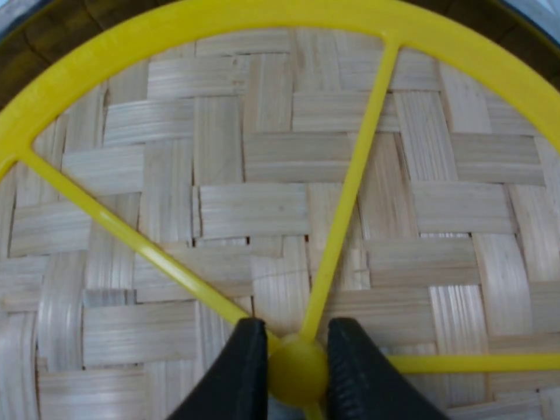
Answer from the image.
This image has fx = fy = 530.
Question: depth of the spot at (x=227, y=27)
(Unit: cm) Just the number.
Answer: 14.9

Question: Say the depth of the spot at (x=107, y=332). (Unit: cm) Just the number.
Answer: 12.2

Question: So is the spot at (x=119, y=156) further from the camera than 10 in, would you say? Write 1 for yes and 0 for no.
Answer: 0

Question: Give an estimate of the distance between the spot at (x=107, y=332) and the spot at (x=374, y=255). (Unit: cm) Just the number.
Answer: 6.5

